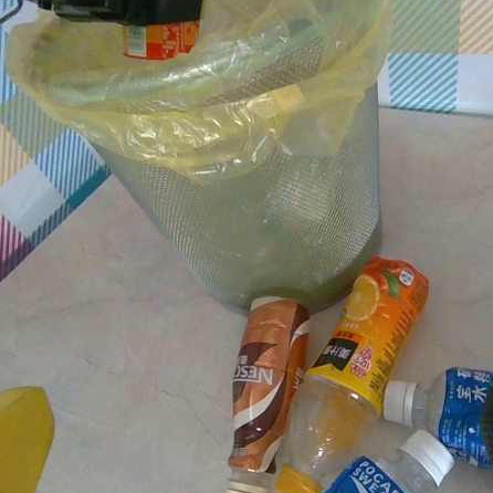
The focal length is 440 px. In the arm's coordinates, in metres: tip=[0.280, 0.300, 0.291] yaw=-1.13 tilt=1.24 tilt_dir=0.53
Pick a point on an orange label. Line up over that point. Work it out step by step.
Orange label: at (387, 302)
Where the gripper would land: below the picture
Gap right in the picture ≈ 0.045 m
Gap up in the picture ≈ 0.168 m
Picture right, in the arm's axes = (cos(yaw), sin(yaw)) = (cos(-1.13), sin(-1.13)) = (0.427, -0.904)
Picture up, in the arm's axes = (-sin(yaw), cos(yaw)) = (0.904, 0.427)
Move = gap right · picture right + gap up · picture up = 0.045 · (0.427, -0.904) + 0.168 · (0.904, 0.427) = (0.171, 0.031) m
Goal = tip + move = (0.280, 0.300) + (0.171, 0.031) = (0.451, 0.331) m
Length of the move = √(0.171² + 0.031²) = 0.174 m
Already lined up (within 0.02 m)? 0.174 ≥ 0.02, so no
